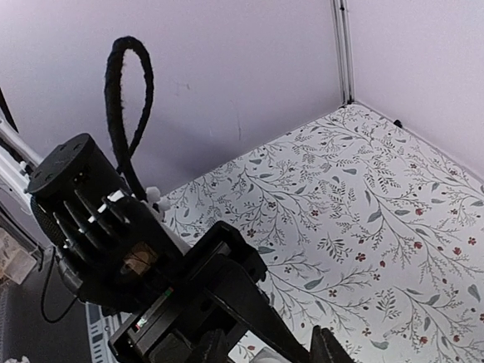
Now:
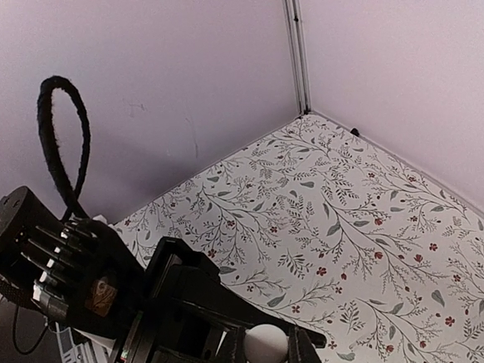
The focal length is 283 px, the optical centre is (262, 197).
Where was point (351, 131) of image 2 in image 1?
[394, 122]
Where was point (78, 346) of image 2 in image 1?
[106, 318]
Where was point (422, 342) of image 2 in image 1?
[455, 336]
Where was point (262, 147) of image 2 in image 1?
[306, 133]
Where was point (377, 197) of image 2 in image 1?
[418, 187]
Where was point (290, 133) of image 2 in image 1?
[333, 121]
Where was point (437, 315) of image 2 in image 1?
[473, 310]
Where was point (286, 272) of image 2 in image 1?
[325, 255]
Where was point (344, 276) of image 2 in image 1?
[382, 263]
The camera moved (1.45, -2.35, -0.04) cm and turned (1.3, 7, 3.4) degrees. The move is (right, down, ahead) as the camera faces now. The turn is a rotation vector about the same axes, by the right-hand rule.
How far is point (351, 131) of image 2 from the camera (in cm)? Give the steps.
Match in image 1: (394, 122)
Lens distortion: too large to triangulate
Depth: about 72.5 cm
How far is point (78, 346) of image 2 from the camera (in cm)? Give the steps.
Match in image 1: (106, 318)
Lens distortion: too large to triangulate
Depth: about 41.5 cm
